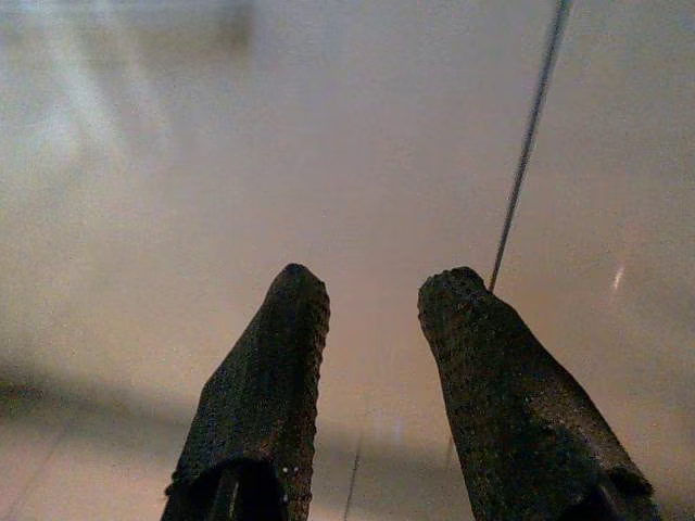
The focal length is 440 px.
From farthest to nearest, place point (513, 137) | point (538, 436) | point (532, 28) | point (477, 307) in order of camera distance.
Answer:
point (513, 137) → point (532, 28) → point (477, 307) → point (538, 436)

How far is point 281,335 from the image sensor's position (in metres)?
0.073

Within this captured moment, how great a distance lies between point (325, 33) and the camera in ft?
0.864

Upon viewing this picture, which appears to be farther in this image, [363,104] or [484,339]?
[363,104]

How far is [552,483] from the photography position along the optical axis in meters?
0.056

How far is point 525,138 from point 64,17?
31.5cm

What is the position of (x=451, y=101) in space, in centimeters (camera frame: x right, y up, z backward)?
(6.8, 9.7, -27.5)

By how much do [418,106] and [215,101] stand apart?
5.67 inches

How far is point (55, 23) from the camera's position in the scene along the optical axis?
0.298m

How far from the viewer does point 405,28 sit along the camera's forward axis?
252 millimetres

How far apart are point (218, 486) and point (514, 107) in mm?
275

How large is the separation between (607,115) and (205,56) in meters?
0.256

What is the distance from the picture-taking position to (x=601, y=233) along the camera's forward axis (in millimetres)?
317

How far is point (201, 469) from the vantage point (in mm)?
57

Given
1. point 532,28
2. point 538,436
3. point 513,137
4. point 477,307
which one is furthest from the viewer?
point 513,137

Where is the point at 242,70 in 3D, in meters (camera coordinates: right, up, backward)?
(-0.067, 0.123, -0.291)

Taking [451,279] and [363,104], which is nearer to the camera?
[451,279]

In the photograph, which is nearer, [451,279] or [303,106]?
[451,279]

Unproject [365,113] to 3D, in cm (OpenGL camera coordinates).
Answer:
(1.5, 9.5, -29.2)

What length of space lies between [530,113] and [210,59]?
21.0cm

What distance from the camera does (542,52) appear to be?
0.246 metres

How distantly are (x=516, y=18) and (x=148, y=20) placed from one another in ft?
0.737

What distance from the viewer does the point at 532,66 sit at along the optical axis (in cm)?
25.2
